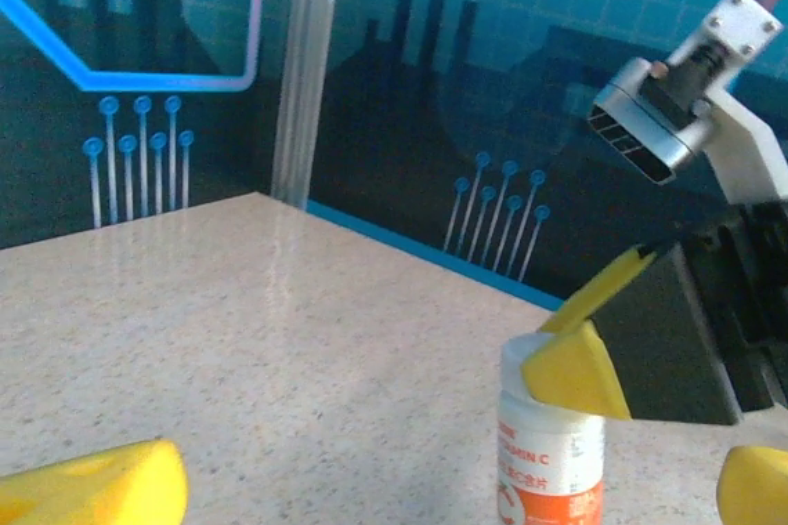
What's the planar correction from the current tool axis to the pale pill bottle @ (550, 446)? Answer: 3.8 centimetres to the right and 7.7 centimetres down.
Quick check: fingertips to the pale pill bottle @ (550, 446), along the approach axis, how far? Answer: Roughly 8.5 centimetres.
